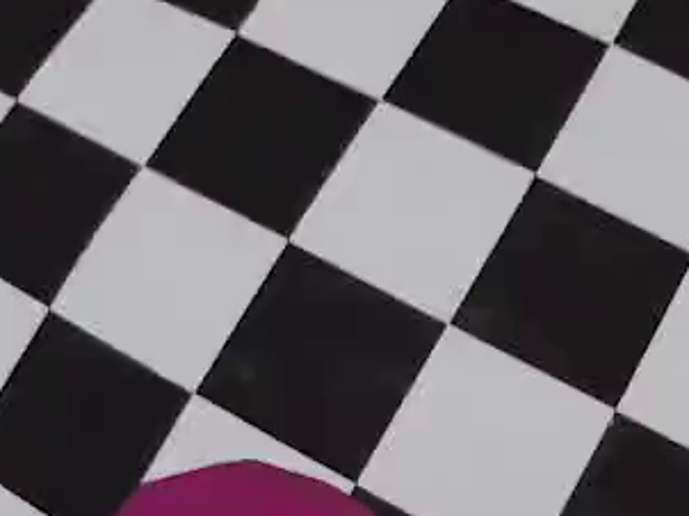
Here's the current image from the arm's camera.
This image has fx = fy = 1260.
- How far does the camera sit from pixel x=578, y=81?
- 14.3 centimeters.
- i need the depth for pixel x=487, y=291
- 13.5 centimeters.
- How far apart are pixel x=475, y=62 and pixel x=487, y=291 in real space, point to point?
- 2.8 centimeters.
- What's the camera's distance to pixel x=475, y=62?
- 14.5 centimeters.
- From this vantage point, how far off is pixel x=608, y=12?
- 14.6 centimeters.
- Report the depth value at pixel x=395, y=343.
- 13.4 centimeters.
